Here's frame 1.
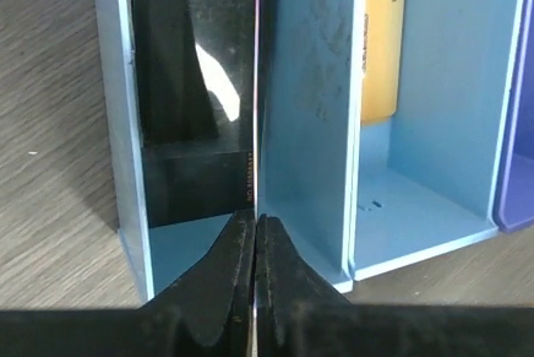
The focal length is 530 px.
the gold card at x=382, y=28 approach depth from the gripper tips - 12.2 centimetres
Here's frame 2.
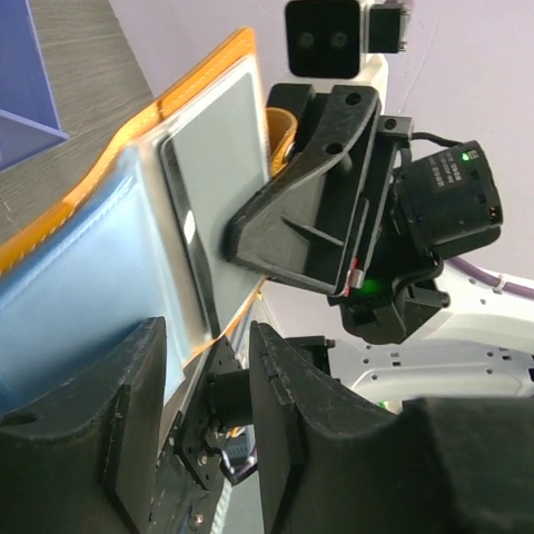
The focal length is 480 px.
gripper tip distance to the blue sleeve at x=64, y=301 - 4.7 centimetres
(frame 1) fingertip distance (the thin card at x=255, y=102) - 8.0 centimetres
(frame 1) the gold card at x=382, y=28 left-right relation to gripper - right
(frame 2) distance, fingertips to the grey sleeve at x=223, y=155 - 5.8 centimetres
